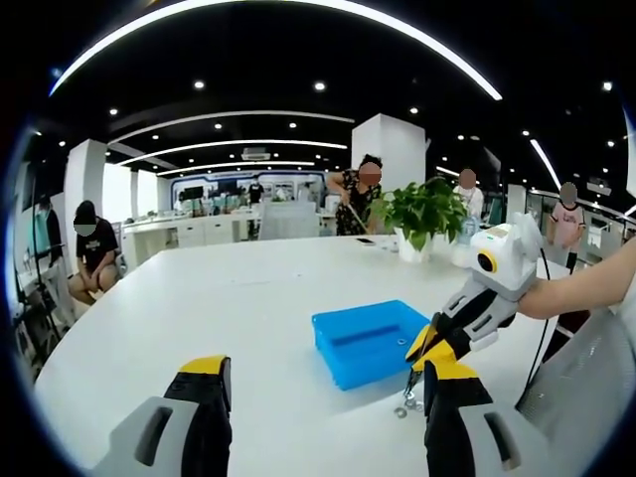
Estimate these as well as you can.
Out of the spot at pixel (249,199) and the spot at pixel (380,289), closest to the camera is the spot at pixel (380,289).
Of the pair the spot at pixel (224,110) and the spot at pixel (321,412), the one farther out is the spot at pixel (224,110).
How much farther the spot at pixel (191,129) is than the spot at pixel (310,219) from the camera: 1.1 m.
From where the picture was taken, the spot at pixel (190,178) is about 4.5 m away.
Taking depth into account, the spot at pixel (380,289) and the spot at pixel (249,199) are 4.8 m apart.
